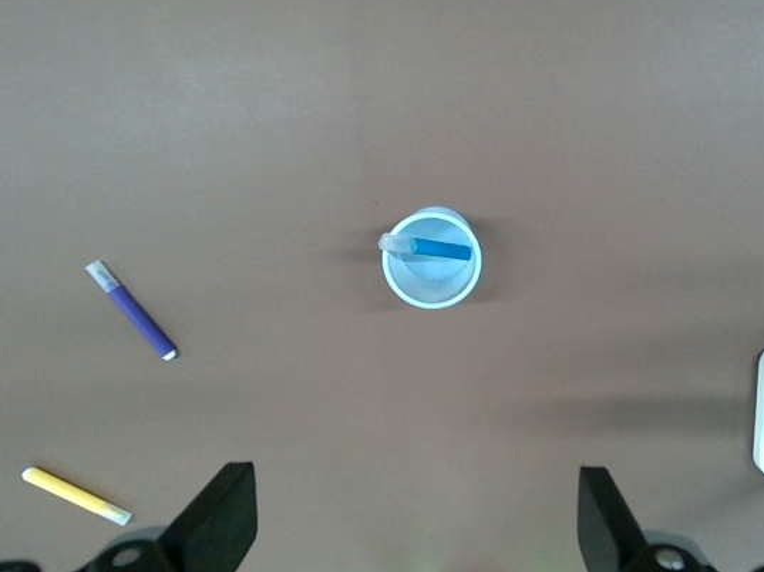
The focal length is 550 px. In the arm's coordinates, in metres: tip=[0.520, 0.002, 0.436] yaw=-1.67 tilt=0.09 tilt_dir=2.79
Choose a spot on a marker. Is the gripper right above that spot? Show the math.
Marker: pixel (434, 248)
Where the gripper would land: (453, 258)
Error right in the image ≈ -0.017 m
Error up in the image ≈ 0.012 m
Image right, in the arm's axes = (cos(yaw), sin(yaw)) = (cos(-1.67), sin(-1.67)) = (-0.099, -0.995)
Image up, in the arm's axes = (-sin(yaw), cos(yaw)) = (0.995, -0.099)
Move = error right × image right + error up × image up = -0.017 × (-0.099, -0.995) + 0.012 × (0.995, -0.099) = (0.014, 0.016) m
Target = tip + move = (0.520, 0.002) + (0.014, 0.016) = (0.534, 0.018) m
Length of the move = √(0.014² + 0.016²) = 0.021 m
Lined up (within 0.02 m)? 0.021 ≥ 0.02, so no
